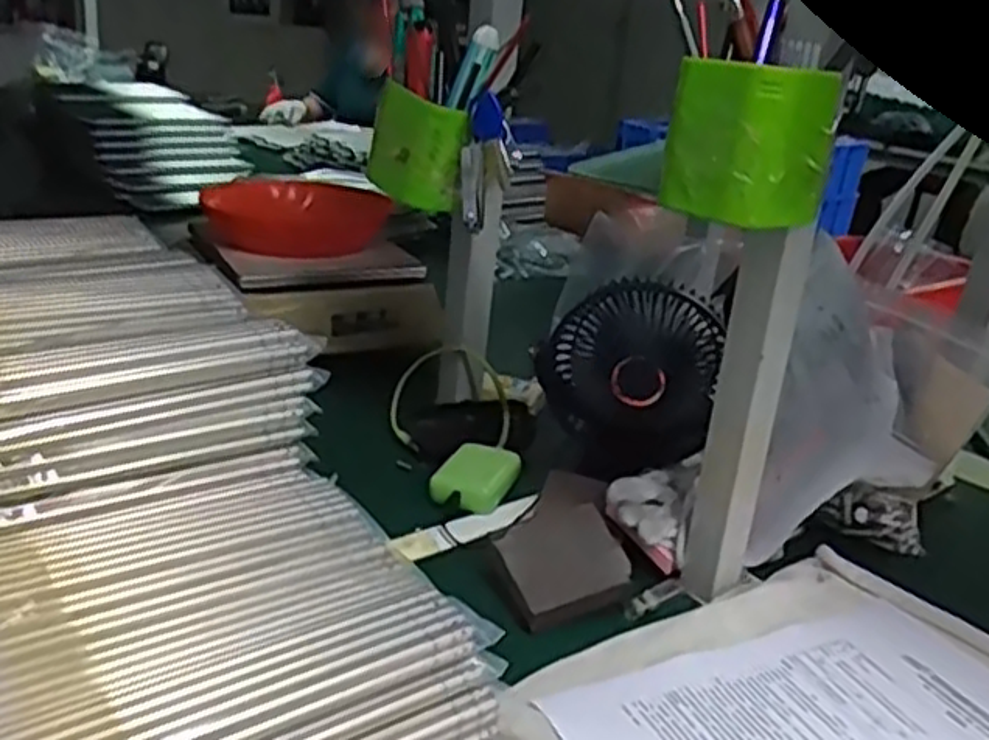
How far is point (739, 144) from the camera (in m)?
0.478
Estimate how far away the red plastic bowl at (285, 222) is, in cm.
112.0
